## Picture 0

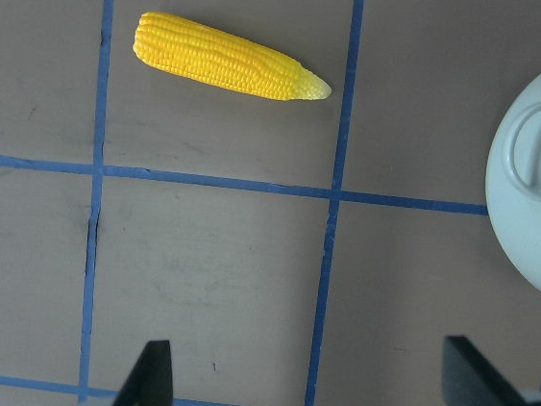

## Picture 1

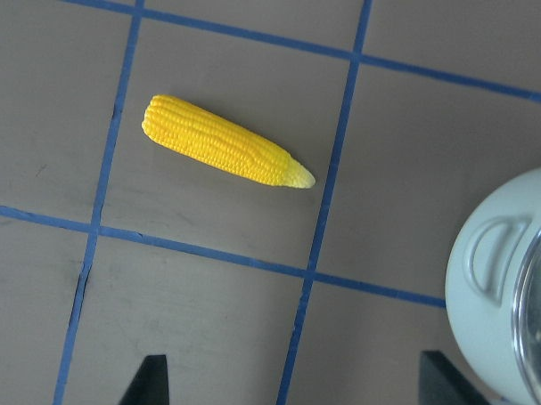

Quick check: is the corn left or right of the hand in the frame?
left

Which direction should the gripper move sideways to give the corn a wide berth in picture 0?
right

